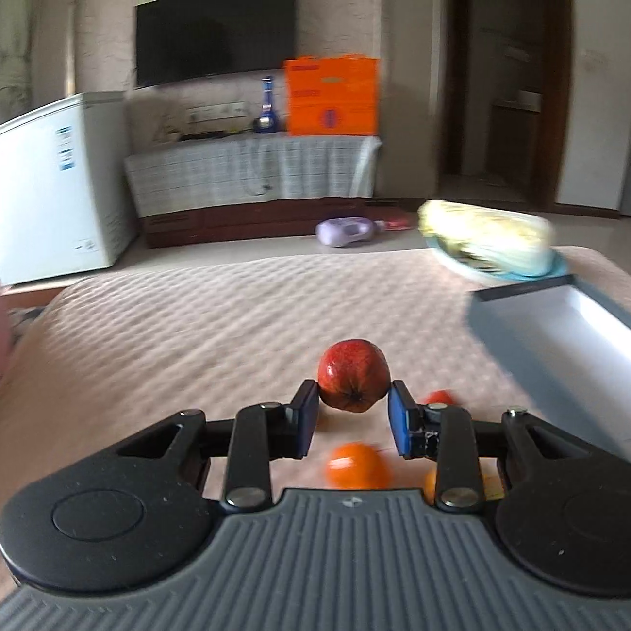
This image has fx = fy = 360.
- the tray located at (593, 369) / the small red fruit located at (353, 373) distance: 31.2 cm
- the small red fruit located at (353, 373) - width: 3.1 cm
